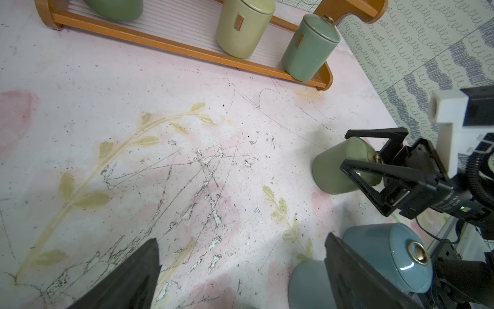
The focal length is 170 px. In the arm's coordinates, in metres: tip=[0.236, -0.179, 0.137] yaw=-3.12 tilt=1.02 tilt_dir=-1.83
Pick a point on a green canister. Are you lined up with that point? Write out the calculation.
Green canister: pixel (336, 164)
Spot straight below the gripper: (198, 250)
Offset right in the image ≈ 0.189 m
Offset up in the image ≈ 0.108 m
Image right, in the arm's axes = (cos(yaw), sin(yaw)) = (cos(-3.12), sin(-3.12)) = (-1.000, -0.022)
Image up, in the arm's axes = (-sin(yaw), cos(yaw)) = (0.022, -1.000)
Move = offset right × image right + offset up × image up = 0.189 × (-1.000, -0.022) + 0.108 × (0.022, -1.000) = (-0.187, -0.112) m
New position = tip + move = (0.236, -0.179) + (-0.187, -0.112) = (0.049, -0.291) m
Distance to move = √((-0.187)² + (-0.112)²) = 0.218 m
Lined up (within 0.02 m)? 0.218 ≥ 0.02, so no
